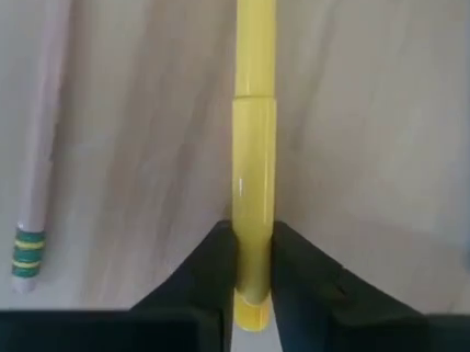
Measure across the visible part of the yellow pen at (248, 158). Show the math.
True size ≈ 1.1 cm
Edge pixels: (233, 158), (276, 159)
Apparent size = √((276 − 233)² + (159 − 158)²) = 43 px
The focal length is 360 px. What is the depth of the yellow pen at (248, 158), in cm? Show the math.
Distance from the camera = focal length × true size ÷ apparent size = 360 × 1.1 ÷ 43 = 9.2 cm
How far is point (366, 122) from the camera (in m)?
0.096
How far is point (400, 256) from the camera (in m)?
0.107
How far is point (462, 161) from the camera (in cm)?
9.8
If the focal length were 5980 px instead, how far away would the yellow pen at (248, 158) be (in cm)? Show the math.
Distance from the camera = focal length × true size ÷ apparent size = 5980 × 1.1 ÷ 43 = 153.0 cm
